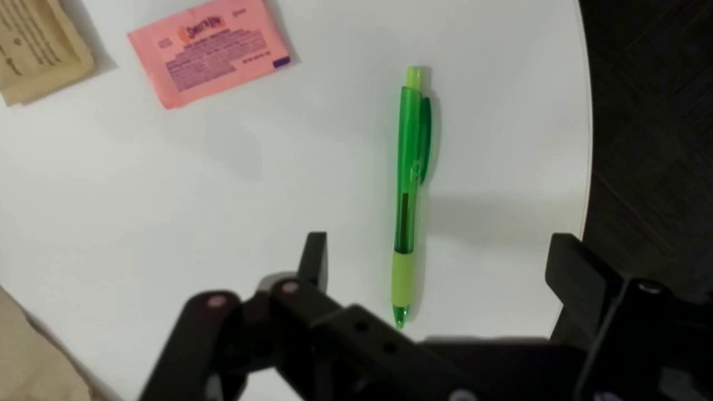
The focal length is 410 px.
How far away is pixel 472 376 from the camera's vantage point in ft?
0.257

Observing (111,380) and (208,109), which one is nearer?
(208,109)

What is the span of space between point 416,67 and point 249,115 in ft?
0.258

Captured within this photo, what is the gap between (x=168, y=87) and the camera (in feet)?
0.594

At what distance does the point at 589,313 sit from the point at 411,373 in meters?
0.085

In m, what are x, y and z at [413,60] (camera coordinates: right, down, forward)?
(0.024, -0.063, 0.180)

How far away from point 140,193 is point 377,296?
5.25 inches

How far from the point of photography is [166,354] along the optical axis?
8.9 cm

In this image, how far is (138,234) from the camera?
21.0cm

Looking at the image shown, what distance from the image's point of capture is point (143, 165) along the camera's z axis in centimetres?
19.6

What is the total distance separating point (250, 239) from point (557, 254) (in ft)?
0.470

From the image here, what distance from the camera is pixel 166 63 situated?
0.177 m

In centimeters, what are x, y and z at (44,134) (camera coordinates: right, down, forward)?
(-14.6, -3.1, 19.0)

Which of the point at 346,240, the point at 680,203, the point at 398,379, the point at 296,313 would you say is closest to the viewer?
the point at 398,379

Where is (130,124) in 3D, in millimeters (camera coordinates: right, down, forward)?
(-105, -36, 189)

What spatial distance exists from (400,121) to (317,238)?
71mm

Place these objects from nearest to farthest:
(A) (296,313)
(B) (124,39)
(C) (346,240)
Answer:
(A) (296,313), (B) (124,39), (C) (346,240)

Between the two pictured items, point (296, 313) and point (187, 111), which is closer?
point (296, 313)

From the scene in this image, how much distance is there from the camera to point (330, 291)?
0.225 m

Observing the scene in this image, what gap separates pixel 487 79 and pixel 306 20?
0.274 feet

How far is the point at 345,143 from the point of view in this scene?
0.635ft

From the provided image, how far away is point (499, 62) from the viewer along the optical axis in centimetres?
18.1

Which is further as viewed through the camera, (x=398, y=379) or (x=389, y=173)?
(x=389, y=173)
